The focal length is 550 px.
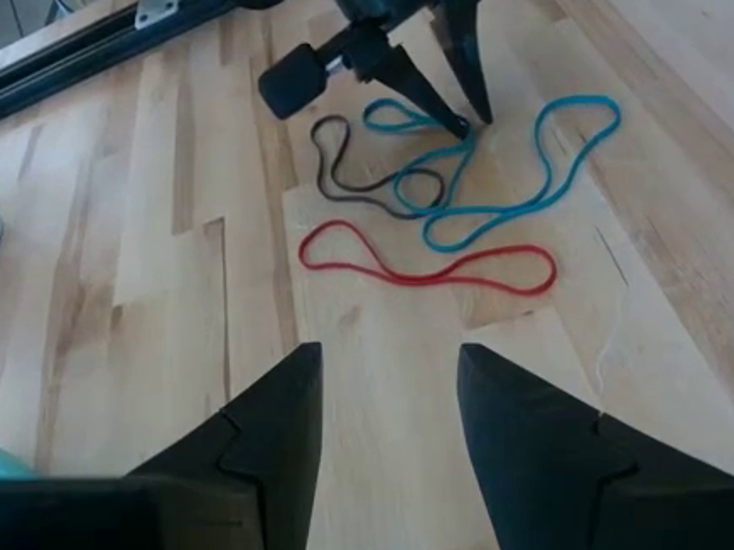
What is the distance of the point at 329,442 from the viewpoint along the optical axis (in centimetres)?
26.3

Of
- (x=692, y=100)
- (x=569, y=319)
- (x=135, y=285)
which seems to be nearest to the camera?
(x=569, y=319)

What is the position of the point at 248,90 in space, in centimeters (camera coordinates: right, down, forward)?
(-9.8, -15.3, 44.6)

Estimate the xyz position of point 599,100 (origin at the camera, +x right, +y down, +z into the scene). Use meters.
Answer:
(0.135, -0.102, 0.323)

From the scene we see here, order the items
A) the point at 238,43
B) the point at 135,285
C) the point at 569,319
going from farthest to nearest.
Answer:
the point at 238,43 → the point at 135,285 → the point at 569,319

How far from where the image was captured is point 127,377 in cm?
32.4

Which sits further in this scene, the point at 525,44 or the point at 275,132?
the point at 275,132

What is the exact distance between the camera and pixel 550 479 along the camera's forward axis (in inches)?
2.76

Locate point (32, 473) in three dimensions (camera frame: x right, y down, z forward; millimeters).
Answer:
(-194, 115, 306)

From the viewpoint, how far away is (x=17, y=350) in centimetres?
36.9

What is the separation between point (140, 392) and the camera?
0.316 m

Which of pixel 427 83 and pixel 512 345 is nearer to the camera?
pixel 512 345

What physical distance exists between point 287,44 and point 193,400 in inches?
12.41

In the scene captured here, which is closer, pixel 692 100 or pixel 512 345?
pixel 512 345

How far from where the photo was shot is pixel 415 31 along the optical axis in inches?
16.24

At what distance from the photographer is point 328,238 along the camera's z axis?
0.333 metres

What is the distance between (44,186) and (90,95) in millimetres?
121

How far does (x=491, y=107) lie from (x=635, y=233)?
0.414 ft

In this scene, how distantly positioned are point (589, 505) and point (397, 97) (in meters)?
0.353

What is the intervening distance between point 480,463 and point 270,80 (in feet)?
0.878

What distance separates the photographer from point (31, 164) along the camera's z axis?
49.8 cm

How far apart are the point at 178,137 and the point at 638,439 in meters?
0.441

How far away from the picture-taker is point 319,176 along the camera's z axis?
0.365 m
